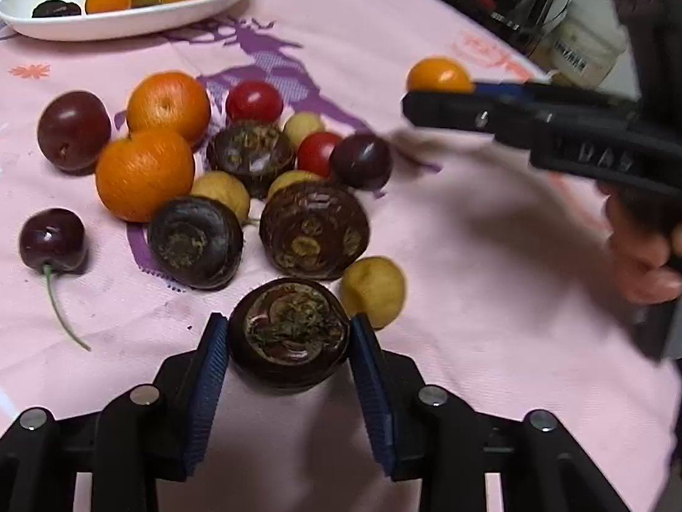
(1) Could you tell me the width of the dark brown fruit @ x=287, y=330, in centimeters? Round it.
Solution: Roughly 4 centimeters
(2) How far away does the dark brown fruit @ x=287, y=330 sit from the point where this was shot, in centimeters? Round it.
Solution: Roughly 11 centimeters
